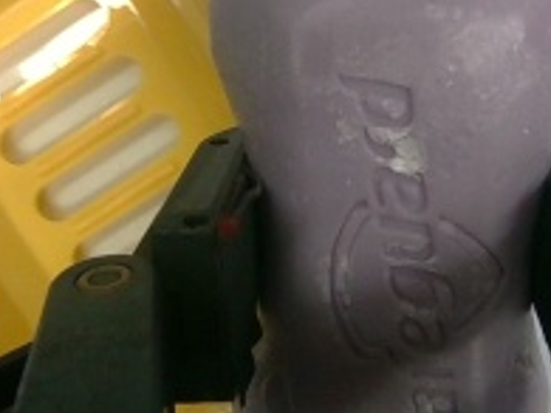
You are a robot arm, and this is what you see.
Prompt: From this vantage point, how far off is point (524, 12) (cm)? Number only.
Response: 7.0

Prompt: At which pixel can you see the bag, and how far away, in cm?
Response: can't see any bag

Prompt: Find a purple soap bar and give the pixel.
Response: (399, 168)

